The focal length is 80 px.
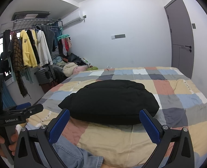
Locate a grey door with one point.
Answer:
(181, 35)

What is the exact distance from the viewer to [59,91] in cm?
87.1

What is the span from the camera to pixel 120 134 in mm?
343

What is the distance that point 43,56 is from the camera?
3.976 feet

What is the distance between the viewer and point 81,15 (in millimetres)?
1601

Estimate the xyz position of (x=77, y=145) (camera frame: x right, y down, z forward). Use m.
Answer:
(-0.129, 0.305, 0.315)

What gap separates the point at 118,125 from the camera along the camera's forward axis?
1.295 feet

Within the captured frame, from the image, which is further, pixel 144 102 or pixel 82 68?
pixel 82 68

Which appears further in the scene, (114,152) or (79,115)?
(79,115)

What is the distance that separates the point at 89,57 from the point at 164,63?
80.41 inches

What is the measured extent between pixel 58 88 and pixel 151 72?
1.17 metres

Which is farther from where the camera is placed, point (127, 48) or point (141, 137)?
point (127, 48)

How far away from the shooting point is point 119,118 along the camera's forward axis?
35.3 centimetres

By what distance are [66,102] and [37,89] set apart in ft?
7.11

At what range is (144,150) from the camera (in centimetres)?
23.1

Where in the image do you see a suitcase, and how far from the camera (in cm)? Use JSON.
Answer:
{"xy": [43, 75], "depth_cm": 166.7}

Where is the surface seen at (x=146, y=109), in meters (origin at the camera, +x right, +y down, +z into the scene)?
(0.193, 0.113, 0.327)

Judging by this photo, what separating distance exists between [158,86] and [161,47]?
5.333 ft

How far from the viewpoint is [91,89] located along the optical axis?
49.3 centimetres
